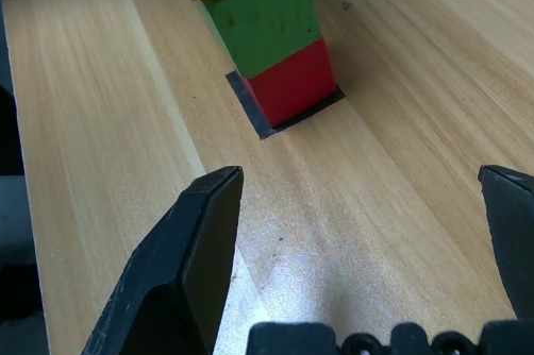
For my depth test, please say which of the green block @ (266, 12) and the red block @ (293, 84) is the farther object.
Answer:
the red block
